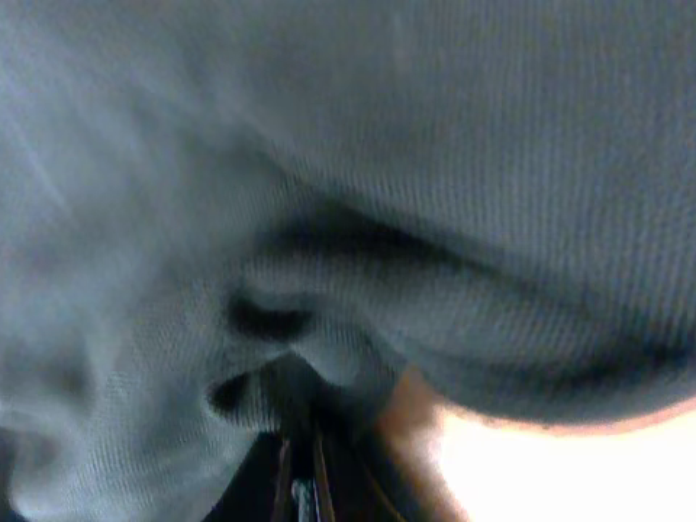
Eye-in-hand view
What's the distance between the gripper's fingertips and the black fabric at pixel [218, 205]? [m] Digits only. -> 0.055
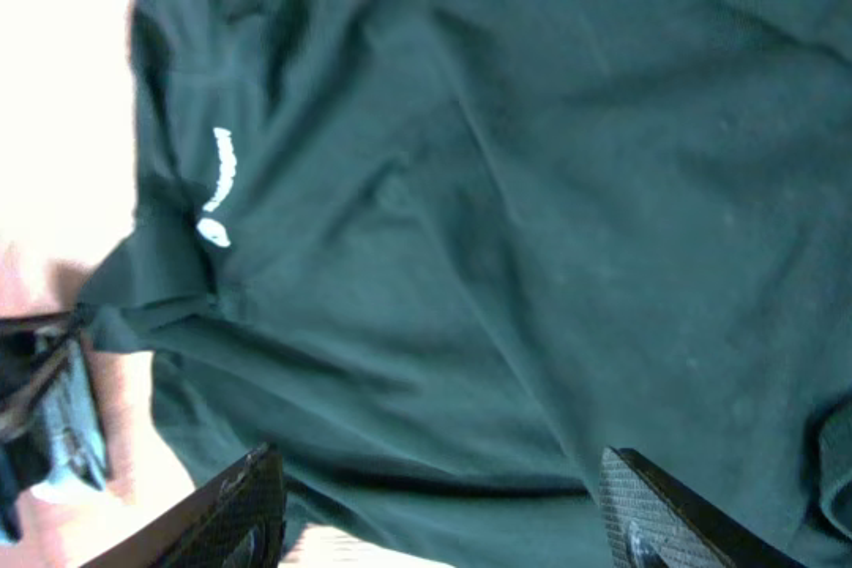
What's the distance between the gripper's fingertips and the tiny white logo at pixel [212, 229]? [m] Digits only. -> 0.356
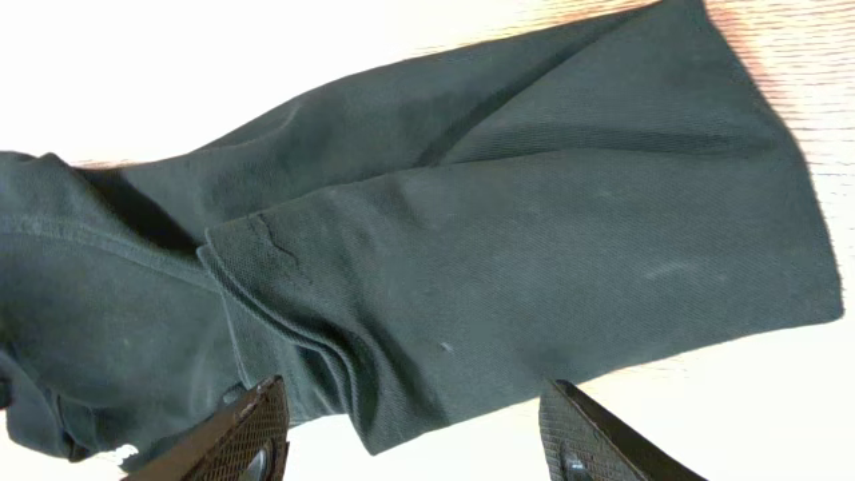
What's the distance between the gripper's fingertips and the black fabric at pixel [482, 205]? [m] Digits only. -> 0.099
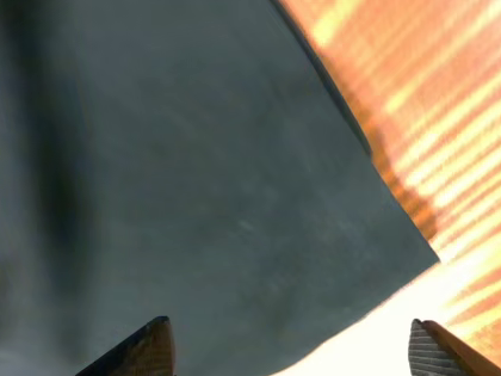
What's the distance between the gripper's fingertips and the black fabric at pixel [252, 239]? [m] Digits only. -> 0.077
